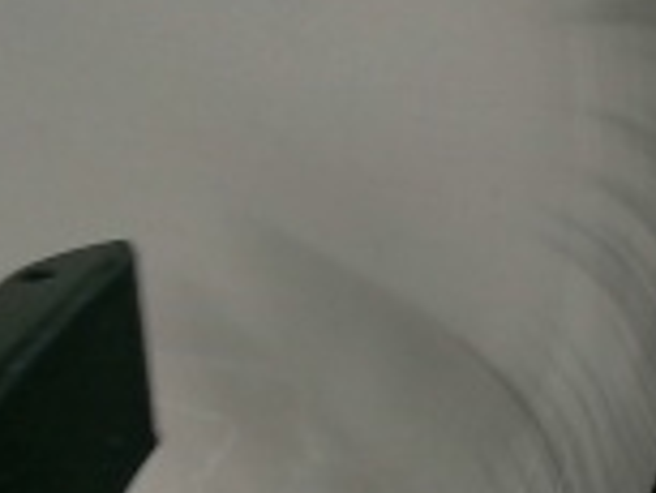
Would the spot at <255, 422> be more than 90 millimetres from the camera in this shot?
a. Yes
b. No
a. Yes
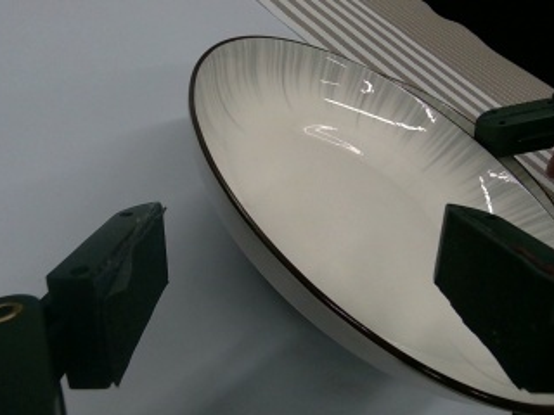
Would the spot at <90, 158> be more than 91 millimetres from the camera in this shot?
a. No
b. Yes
b. Yes
